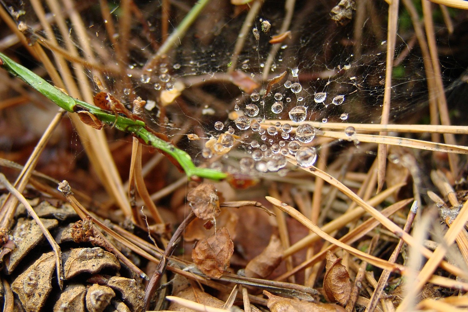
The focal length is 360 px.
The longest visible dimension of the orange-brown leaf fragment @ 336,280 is 1 centimeter.
